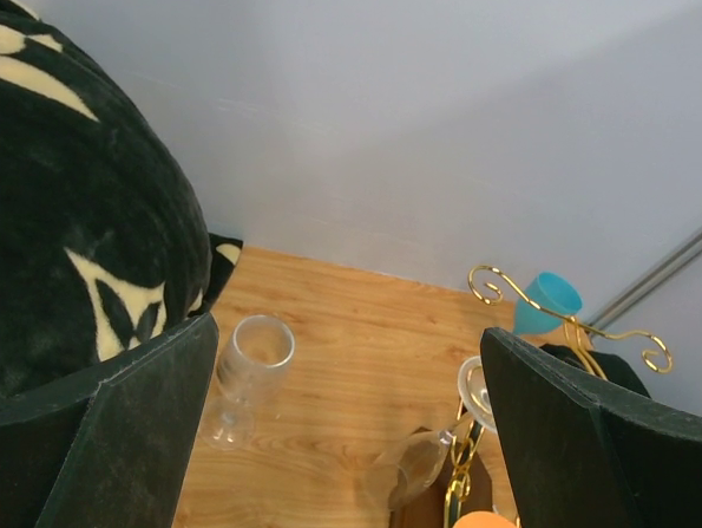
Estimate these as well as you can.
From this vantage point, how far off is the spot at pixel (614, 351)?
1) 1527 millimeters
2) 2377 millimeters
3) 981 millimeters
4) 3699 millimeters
3
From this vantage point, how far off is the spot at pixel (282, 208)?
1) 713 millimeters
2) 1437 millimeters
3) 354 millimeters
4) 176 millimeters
1
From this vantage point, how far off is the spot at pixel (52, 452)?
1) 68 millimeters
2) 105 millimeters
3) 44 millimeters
1
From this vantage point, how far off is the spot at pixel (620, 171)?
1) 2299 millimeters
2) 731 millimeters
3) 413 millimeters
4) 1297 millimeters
2
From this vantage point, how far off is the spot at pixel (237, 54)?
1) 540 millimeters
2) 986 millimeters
1
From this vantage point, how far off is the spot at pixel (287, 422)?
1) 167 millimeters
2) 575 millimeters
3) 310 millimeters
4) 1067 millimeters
2
